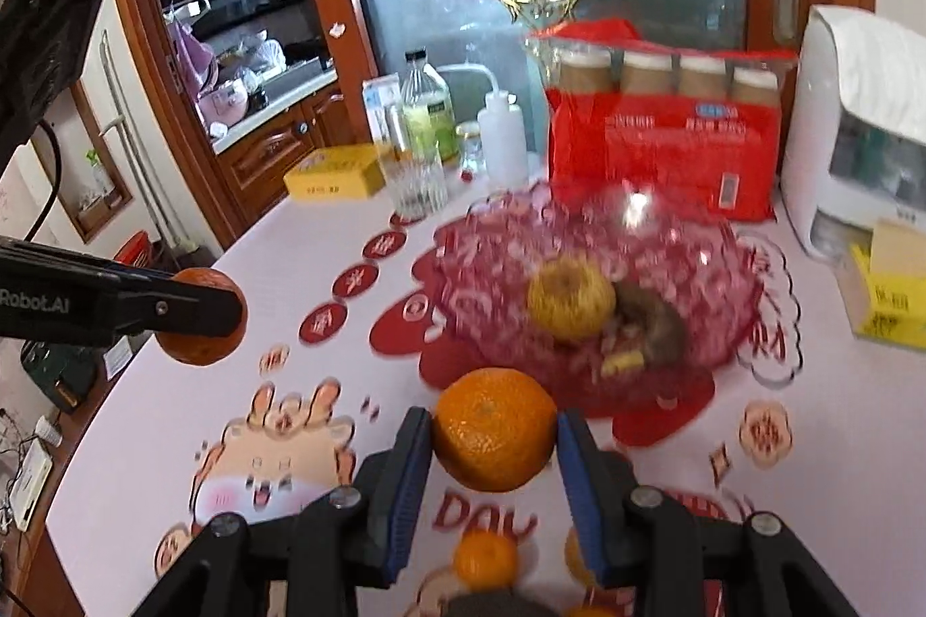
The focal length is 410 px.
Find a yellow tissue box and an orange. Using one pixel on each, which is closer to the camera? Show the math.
Yellow tissue box: pixel (344, 170), depth ≈ 58.0 cm
Orange: pixel (494, 420), depth ≈ 11.1 cm
Compare the depths: 11.1 < 58.0
Closer to the camera: orange
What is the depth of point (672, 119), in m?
0.373
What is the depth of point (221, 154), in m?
1.107
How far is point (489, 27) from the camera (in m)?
0.521
